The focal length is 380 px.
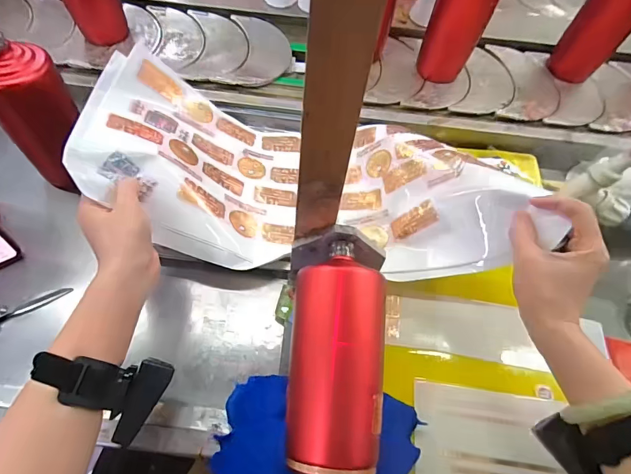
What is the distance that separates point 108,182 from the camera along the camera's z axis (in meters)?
0.399

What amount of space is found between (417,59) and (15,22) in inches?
28.23

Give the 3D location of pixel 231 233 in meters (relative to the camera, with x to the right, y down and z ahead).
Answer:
(-0.102, -0.004, 0.465)

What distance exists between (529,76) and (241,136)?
0.518m

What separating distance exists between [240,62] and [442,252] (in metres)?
0.456

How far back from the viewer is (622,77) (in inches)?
27.98

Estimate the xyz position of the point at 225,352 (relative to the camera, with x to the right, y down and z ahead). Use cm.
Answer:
(-10.2, 13.0, 43.0)

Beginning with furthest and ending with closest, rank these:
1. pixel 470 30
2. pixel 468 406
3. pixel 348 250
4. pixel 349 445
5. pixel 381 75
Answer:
pixel 381 75, pixel 470 30, pixel 468 406, pixel 348 250, pixel 349 445

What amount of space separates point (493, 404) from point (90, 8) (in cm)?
80.5

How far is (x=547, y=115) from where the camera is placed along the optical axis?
2.107 feet

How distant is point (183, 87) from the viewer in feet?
1.749

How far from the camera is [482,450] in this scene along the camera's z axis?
41.3 centimetres

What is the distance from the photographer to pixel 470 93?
66.5 centimetres

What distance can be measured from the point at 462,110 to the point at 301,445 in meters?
0.564

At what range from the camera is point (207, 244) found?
0.449m

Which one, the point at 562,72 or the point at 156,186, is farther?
the point at 562,72

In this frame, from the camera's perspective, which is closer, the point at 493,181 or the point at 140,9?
the point at 493,181

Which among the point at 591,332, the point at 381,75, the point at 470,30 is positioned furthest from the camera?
the point at 381,75

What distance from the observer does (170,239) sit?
0.430 meters

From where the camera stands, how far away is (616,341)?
47.2 cm

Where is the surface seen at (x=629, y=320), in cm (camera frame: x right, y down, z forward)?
(48.8, 13.0, 61.3)

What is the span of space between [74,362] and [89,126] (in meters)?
0.247

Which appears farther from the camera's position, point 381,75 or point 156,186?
point 381,75
